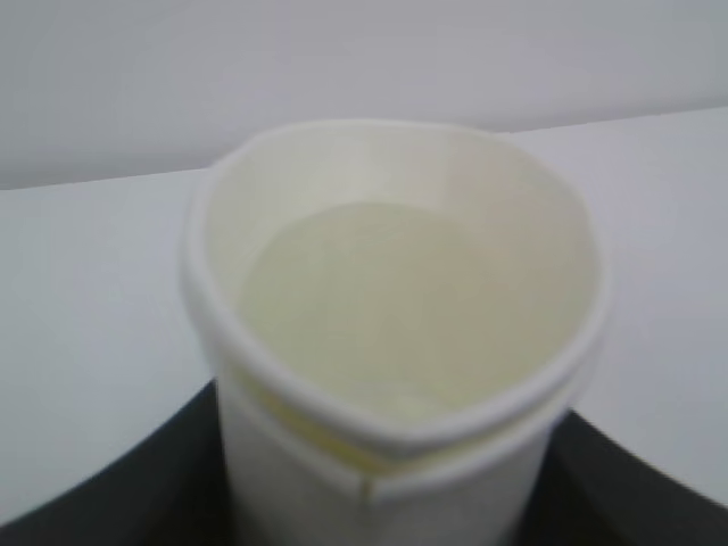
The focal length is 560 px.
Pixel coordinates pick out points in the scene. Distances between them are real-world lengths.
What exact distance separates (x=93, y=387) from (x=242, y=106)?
0.220m

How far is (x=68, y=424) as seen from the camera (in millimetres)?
212

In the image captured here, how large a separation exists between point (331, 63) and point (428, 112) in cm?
9.4

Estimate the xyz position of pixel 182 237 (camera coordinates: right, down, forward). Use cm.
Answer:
(-10.1, -1.0, 31.4)

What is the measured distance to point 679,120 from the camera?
1.744ft

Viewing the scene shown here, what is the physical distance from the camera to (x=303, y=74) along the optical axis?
383mm

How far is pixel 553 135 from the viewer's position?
47.5 cm

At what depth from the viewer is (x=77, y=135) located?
0.354 m

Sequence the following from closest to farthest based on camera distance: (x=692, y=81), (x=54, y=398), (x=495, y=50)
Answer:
(x=54, y=398) < (x=495, y=50) < (x=692, y=81)

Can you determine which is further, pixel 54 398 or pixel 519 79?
pixel 519 79

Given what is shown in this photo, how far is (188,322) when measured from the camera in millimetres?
261

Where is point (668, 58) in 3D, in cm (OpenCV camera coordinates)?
(27.1, -17.5, 50.4)

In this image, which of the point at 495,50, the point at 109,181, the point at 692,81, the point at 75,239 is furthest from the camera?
the point at 692,81

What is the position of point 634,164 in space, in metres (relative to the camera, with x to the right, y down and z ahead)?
(0.212, -0.071, 0.443)

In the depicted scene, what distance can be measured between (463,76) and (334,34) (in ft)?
0.372

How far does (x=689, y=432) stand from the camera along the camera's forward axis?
0.232m

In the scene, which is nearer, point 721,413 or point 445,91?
point 721,413

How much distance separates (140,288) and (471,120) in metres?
0.300

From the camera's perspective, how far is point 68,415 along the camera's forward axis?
215 millimetres

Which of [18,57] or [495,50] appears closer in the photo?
[18,57]

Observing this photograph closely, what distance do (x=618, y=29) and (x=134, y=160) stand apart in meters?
0.390

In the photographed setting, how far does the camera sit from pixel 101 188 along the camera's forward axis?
351 mm

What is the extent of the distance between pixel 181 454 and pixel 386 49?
1.188 feet
